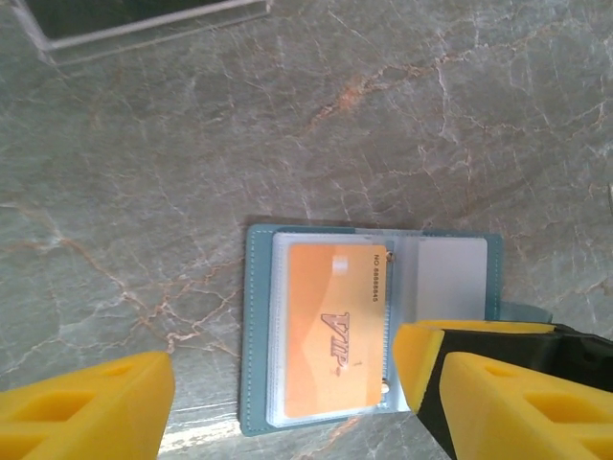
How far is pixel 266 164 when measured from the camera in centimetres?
18.8

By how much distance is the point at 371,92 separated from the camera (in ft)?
0.674

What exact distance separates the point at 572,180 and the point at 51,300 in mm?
316

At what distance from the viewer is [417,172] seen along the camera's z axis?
0.710 feet

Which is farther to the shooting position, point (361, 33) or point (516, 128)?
point (516, 128)

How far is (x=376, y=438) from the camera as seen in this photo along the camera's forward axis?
0.214m

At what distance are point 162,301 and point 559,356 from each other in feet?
0.521

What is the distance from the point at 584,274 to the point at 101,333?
30.7 cm

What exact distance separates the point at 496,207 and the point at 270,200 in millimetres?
146

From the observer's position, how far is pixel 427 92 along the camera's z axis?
0.217 meters

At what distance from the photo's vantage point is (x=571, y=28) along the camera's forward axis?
0.827 feet

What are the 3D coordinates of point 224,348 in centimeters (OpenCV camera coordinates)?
(-3.8, 5.8, 18.4)

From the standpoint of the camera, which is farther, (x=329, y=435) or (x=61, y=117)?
(x=329, y=435)

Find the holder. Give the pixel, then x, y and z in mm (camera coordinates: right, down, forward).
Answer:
(257,326), at (-22, 46, 182)

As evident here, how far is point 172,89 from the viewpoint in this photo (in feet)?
0.566

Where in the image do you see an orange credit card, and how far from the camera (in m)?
(335, 326), 0.191 m

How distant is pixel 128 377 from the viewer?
7.6 centimetres

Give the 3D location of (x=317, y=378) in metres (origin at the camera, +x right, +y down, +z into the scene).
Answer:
(0.008, 0.074, 0.189)
